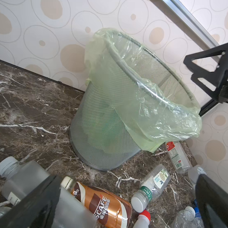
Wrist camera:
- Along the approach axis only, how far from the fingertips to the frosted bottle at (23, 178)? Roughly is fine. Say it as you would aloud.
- One hundred two millimetres.
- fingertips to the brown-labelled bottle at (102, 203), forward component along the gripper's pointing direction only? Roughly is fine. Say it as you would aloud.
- One hundred twelve millimetres.
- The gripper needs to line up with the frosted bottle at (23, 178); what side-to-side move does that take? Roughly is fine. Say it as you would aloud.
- One hundred seventy-nine millimetres left.
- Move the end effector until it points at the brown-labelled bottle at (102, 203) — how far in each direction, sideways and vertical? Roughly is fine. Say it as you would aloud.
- Fifty millimetres left, two hundred seventeen millimetres down.
